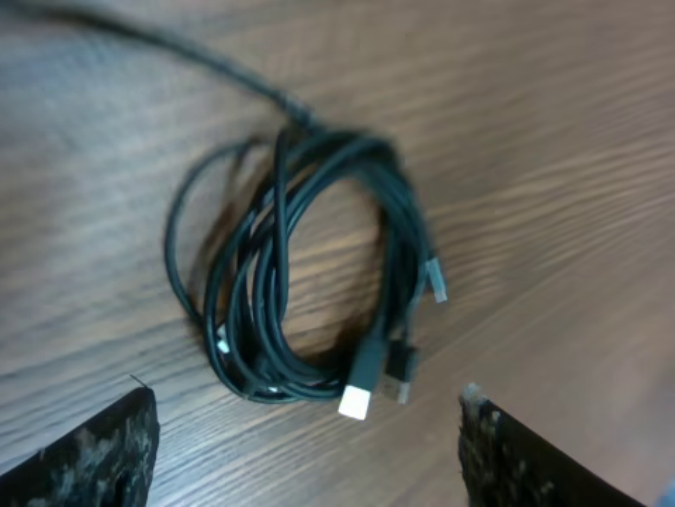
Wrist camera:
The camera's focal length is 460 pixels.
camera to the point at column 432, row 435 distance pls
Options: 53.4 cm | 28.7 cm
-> 28.7 cm
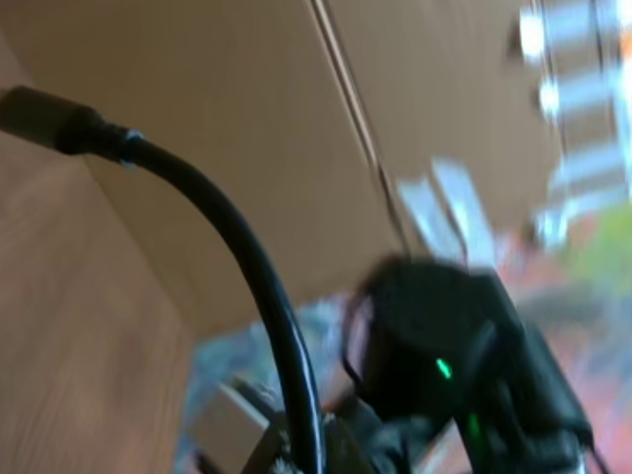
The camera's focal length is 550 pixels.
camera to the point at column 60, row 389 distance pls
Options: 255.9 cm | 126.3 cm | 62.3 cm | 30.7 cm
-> 62.3 cm
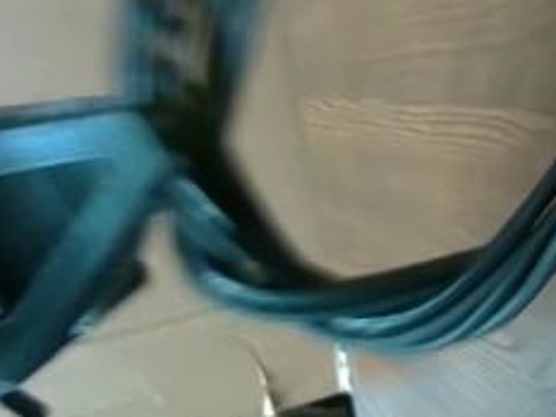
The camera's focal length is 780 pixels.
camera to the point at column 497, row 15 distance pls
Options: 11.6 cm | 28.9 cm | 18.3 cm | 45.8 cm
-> 45.8 cm
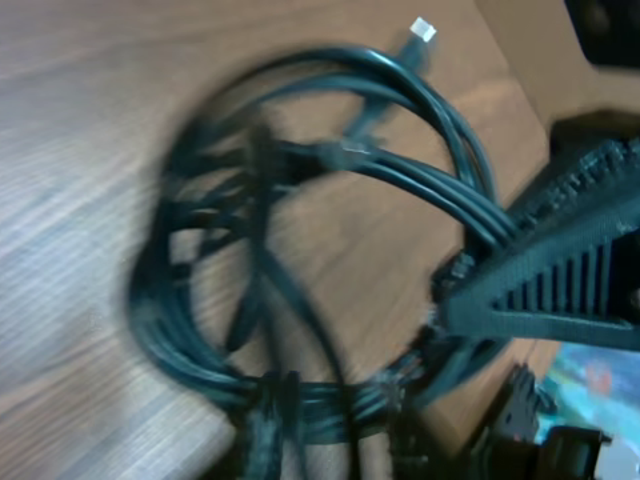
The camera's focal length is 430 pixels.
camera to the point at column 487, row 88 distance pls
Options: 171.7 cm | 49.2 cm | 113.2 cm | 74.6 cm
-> 74.6 cm
